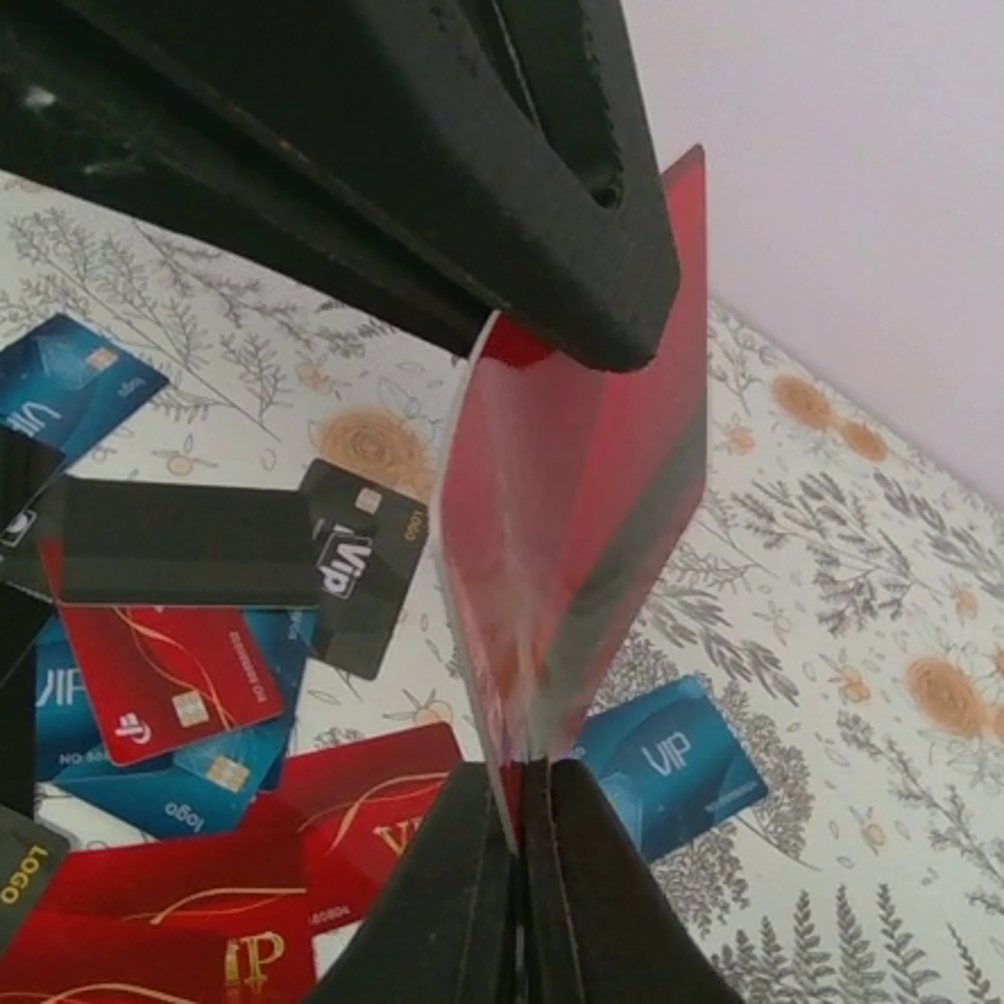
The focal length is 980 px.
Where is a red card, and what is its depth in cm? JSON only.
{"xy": [171, 665], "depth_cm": 30.9}
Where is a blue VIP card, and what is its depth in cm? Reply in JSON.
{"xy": [64, 386], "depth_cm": 36.6}
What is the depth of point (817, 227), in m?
0.531
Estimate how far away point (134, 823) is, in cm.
27.7
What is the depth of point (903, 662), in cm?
44.0
